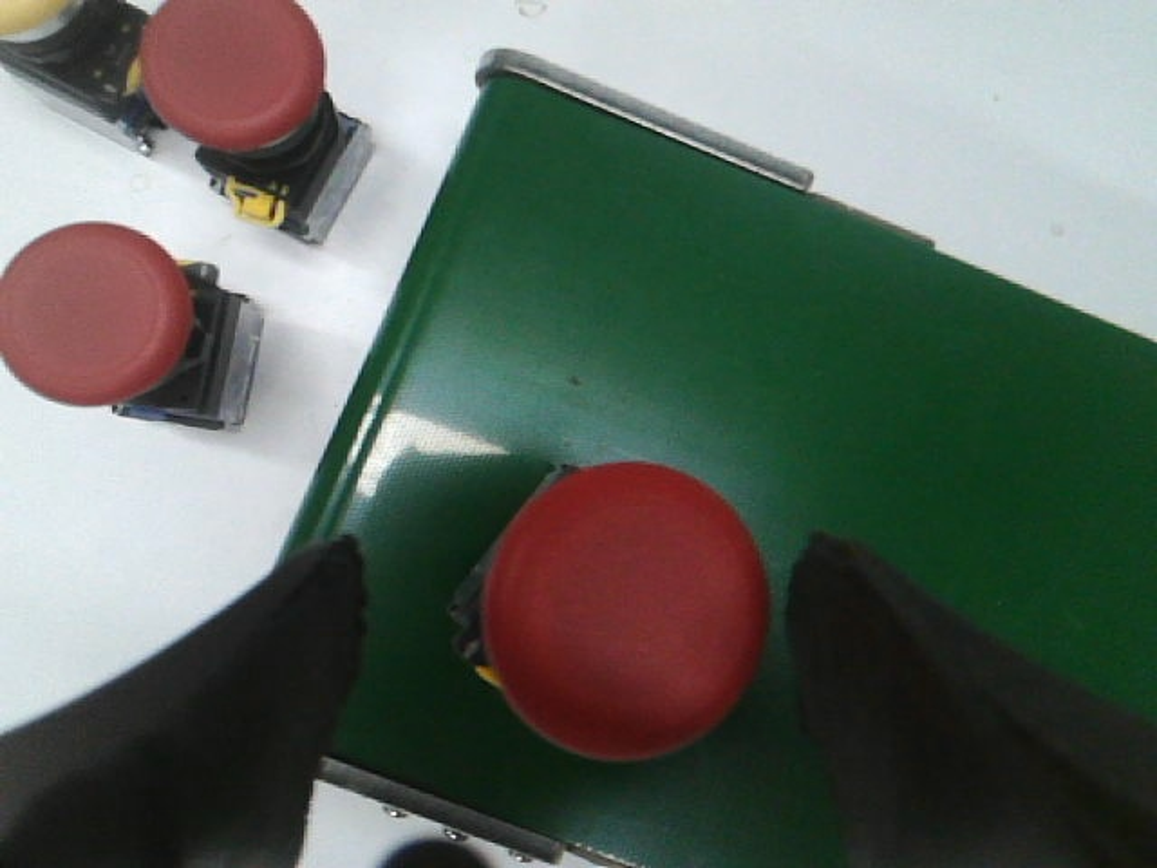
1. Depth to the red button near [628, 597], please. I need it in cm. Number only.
11.7
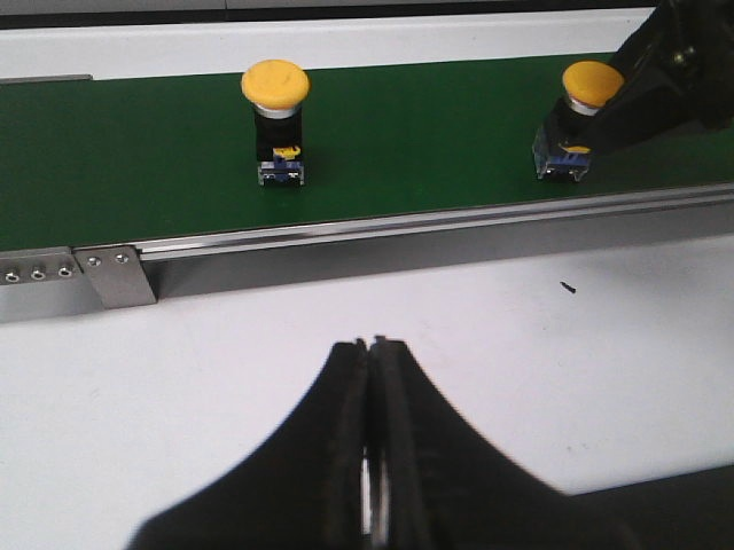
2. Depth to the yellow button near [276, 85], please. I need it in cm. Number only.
30.8
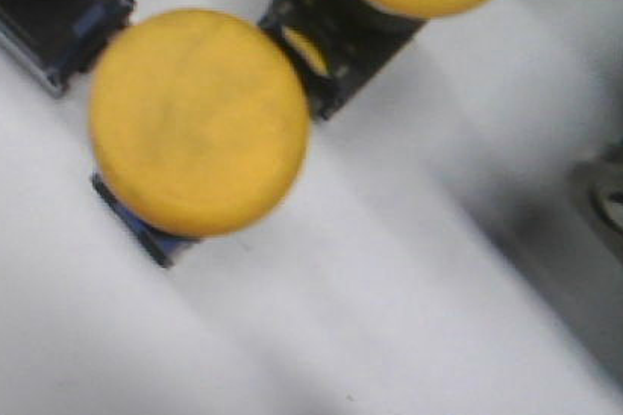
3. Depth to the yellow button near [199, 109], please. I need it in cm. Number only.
12.5
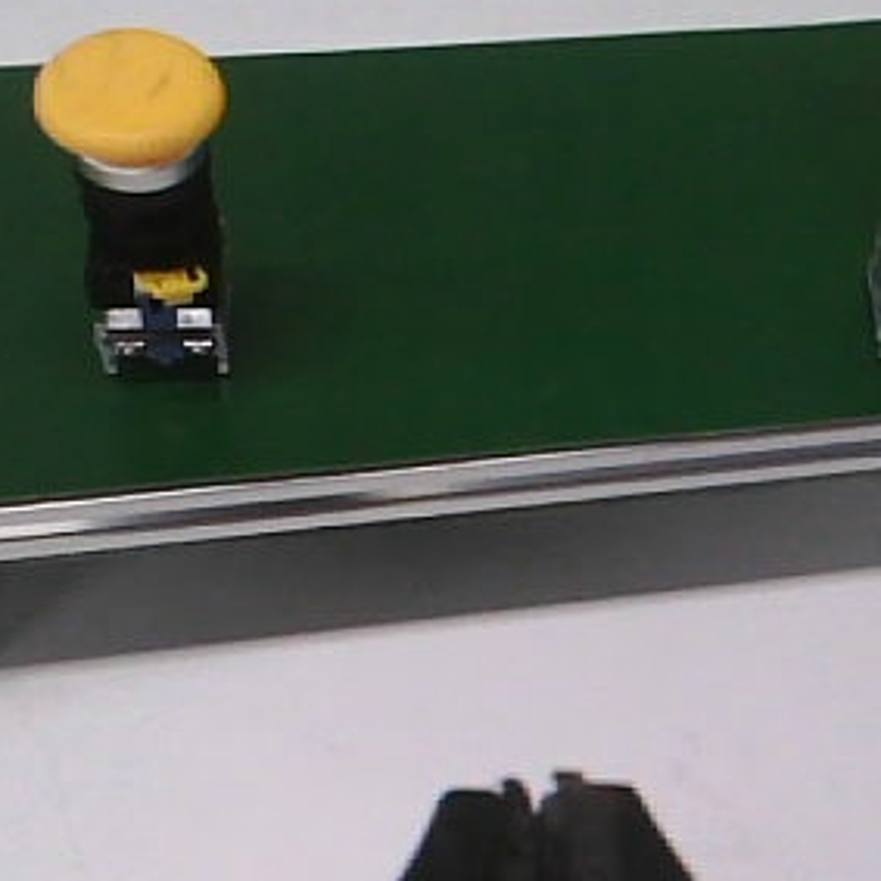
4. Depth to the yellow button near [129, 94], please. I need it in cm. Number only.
31.3
